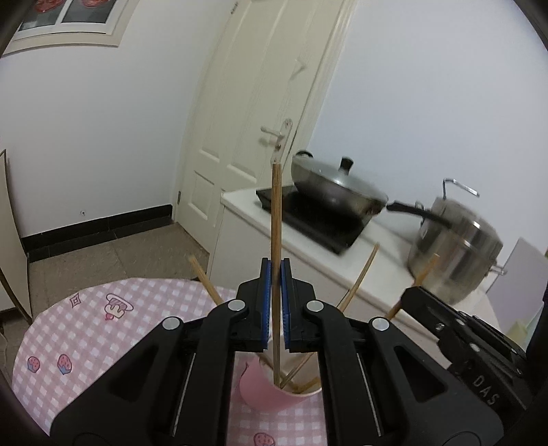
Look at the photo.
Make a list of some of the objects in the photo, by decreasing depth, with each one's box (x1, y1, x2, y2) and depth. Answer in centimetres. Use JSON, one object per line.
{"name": "white door", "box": [176, 0, 342, 252], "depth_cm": 95.3}
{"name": "black induction cooktop", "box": [256, 186, 364, 254], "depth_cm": 48.8}
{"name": "stainless steel pot", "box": [291, 151, 388, 224], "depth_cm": 48.7}
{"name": "white kitchen counter", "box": [221, 189, 498, 338], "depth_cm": 45.4}

